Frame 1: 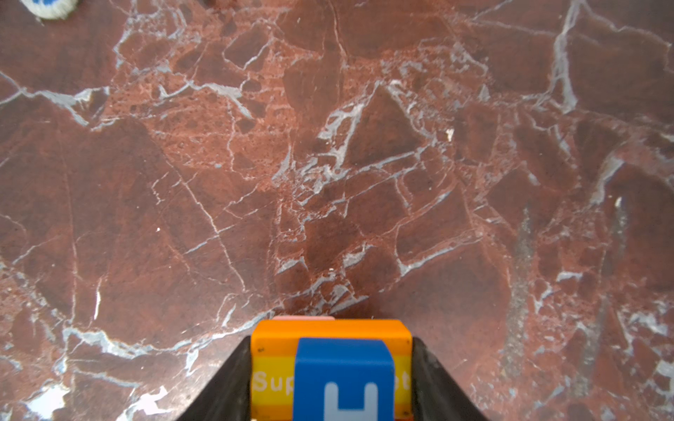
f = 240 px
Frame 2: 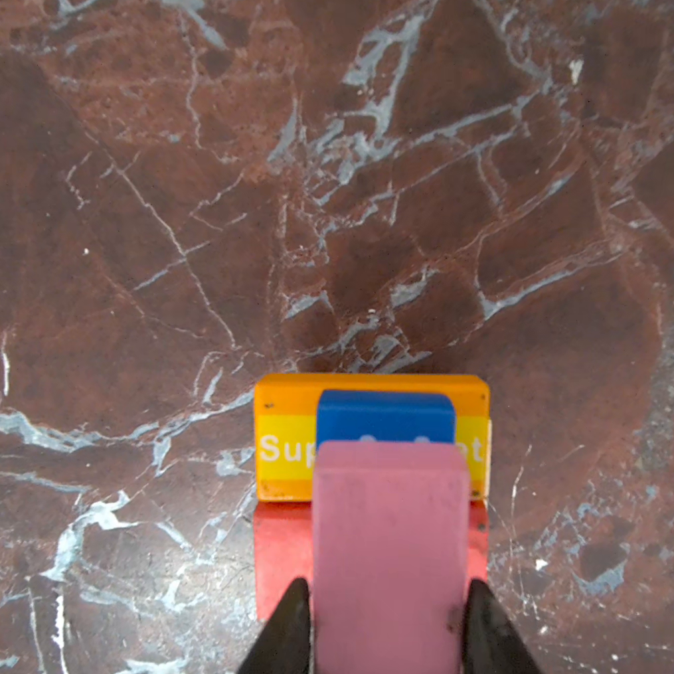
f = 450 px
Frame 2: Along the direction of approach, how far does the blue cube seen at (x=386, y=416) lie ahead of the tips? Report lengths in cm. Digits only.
1.8

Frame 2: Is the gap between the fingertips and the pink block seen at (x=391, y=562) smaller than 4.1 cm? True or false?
true

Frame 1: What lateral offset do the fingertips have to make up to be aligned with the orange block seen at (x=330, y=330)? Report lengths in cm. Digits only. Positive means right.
0.2

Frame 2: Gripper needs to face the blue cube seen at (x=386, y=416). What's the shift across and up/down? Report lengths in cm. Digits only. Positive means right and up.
[0.2, 3.1]

